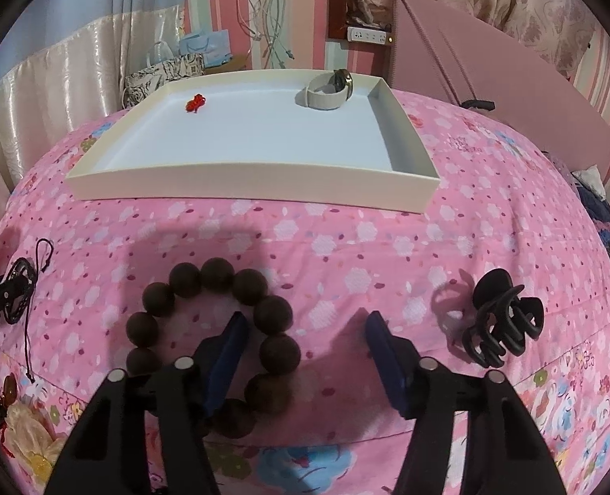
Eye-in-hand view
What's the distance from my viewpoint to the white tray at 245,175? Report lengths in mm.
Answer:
The camera is 153 mm from the white tray at 245,175.
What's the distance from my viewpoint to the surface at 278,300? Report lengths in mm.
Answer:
The camera is 116 mm from the surface at 278,300.
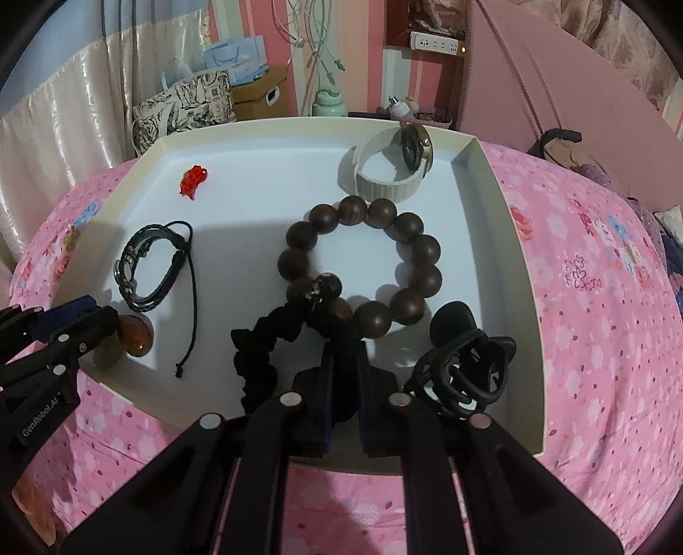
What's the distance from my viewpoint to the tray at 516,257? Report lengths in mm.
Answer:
The camera is 127 mm from the tray at 516,257.
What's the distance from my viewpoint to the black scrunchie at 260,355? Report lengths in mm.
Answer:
The camera is 119 mm from the black scrunchie at 260,355.
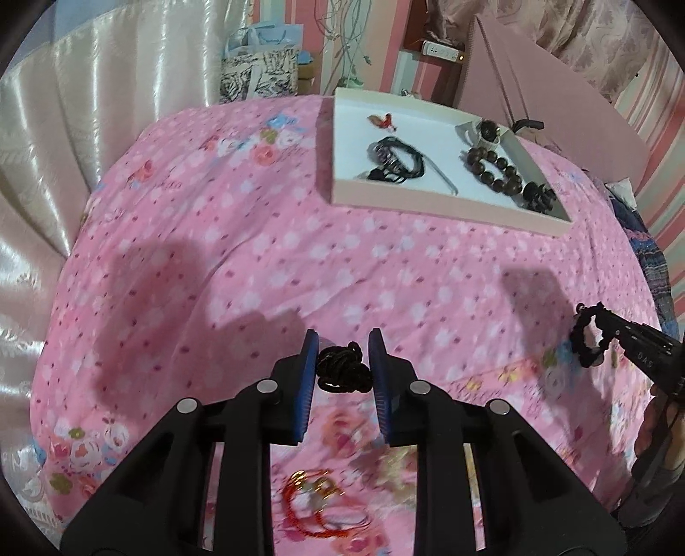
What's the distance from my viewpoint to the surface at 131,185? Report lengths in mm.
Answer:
The camera is 232 mm from the surface at 131,185.
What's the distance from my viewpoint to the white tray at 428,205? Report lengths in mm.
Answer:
The camera is 250 mm from the white tray at 428,205.
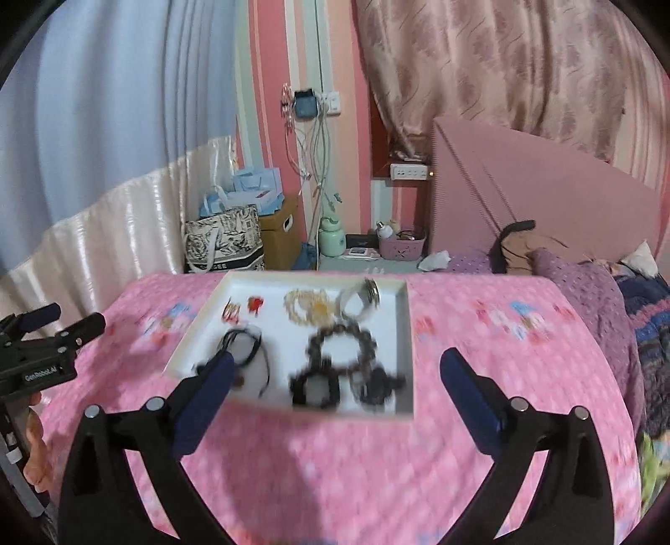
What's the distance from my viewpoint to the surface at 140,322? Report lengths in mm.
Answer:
The camera is 388 mm from the surface at 140,322.
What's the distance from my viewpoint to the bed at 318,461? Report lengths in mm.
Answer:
The camera is 228 mm from the bed at 318,461.
